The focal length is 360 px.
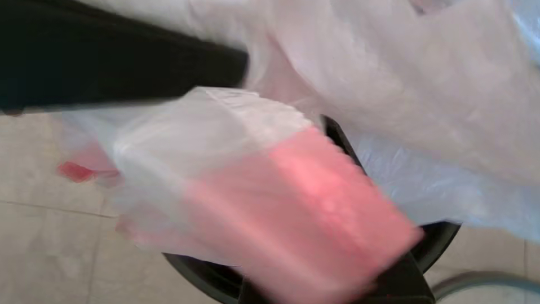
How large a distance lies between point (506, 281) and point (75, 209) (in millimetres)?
627

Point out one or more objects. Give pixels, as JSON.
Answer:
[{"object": "pink band", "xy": [312, 204]}, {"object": "grey rim ring", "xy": [509, 278]}]

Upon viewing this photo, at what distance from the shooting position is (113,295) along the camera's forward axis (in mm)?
569

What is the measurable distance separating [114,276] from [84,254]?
66 millimetres

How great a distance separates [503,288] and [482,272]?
0.028 meters

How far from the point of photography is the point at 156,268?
55.3cm

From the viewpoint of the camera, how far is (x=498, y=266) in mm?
431

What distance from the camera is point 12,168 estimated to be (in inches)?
25.65

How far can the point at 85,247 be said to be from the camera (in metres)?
0.592

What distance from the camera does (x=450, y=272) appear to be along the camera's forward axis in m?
0.445

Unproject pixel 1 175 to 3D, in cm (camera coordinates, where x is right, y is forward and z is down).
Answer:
(-47.9, 65.7, 4.2)

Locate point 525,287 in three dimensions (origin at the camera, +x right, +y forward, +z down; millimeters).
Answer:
(297, 415, 158)

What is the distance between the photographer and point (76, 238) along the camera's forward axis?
59.9 centimetres

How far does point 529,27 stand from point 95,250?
66.6 centimetres

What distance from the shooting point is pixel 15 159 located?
0.651 m
